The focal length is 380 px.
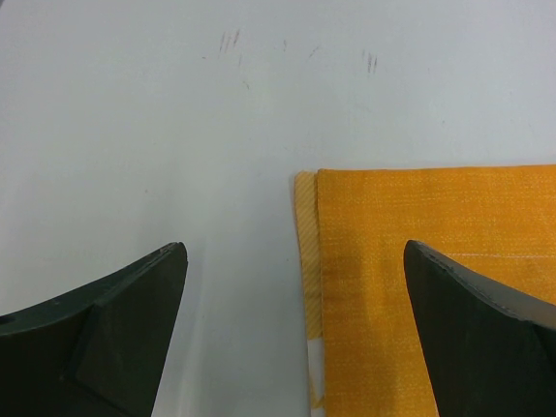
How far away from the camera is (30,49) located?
0.25 meters

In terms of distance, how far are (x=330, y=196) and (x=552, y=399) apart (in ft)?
0.47

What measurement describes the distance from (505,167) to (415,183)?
0.05 metres

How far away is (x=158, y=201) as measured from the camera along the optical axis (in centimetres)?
20.4

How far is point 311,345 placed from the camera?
0.567 ft

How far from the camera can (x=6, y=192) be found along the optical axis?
21.0 cm

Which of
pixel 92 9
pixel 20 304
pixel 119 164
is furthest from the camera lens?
pixel 92 9

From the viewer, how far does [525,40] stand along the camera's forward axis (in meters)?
0.24

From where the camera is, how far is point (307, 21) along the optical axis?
251 mm

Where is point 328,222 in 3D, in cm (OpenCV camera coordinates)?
(2.6, 0.7, 19.3)

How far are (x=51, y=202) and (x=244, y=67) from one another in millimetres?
136

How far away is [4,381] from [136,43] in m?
0.24

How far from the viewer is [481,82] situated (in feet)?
0.74

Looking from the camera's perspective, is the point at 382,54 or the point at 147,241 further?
the point at 382,54

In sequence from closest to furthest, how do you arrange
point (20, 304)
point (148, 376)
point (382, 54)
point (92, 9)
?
point (148, 376) < point (20, 304) < point (382, 54) < point (92, 9)

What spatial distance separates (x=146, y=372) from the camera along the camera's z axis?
0.375 ft

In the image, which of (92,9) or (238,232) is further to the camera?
(92,9)

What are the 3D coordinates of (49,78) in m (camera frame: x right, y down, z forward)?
(-0.144, -0.082, 0.240)

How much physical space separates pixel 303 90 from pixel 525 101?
0.13 m

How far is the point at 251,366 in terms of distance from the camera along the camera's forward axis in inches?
6.75

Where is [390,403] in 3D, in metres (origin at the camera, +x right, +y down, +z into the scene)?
(0.049, 0.085, 0.162)

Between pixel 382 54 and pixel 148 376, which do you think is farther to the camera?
pixel 382 54

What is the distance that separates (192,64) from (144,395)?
0.19 meters
